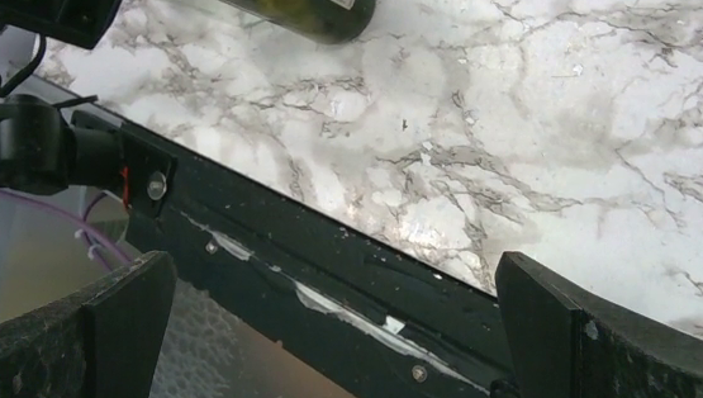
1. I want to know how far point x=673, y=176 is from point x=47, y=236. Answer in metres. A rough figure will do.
0.70 m.
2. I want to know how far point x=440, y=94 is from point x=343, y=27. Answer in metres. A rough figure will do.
0.09 m.
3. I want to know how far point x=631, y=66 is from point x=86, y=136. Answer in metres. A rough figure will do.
0.51 m.
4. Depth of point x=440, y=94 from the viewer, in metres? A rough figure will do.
0.41 m.
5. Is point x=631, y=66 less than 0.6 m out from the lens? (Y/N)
Y.
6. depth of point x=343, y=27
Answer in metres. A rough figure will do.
0.43 m.
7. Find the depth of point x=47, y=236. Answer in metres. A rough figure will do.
0.71 m.
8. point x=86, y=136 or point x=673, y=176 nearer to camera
Point x=673, y=176.
